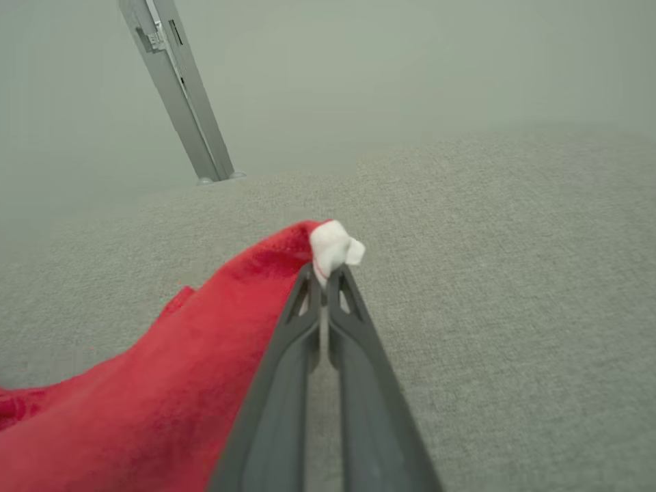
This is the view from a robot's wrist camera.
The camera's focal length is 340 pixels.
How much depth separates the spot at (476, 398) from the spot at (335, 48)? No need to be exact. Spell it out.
Fifteen inches.

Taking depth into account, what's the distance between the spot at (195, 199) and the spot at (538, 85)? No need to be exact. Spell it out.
Twenty-four inches.

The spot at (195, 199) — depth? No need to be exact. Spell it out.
Thirteen inches.

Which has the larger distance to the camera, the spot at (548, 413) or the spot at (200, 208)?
The spot at (200, 208).

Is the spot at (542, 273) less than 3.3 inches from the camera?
Nope.

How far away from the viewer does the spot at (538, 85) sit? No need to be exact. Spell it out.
Twenty-three inches.

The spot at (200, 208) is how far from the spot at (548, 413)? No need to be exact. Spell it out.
Eleven inches.

